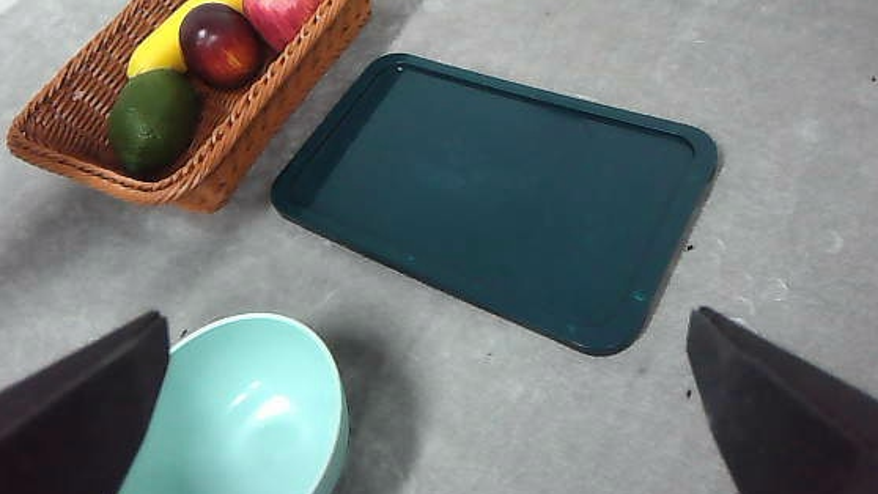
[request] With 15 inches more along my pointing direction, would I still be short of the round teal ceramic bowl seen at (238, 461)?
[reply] no
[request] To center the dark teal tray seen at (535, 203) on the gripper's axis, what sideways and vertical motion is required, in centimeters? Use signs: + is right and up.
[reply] [6.8, -11.5]
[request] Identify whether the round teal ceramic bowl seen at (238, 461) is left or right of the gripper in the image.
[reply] left
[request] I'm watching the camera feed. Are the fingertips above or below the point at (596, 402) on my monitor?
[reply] above
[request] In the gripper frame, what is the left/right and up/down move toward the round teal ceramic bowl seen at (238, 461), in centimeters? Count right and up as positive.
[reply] [-10.3, -21.9]
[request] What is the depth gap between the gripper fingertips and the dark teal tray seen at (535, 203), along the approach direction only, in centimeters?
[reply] 30.3
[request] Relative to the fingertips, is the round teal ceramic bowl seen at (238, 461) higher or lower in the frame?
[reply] lower
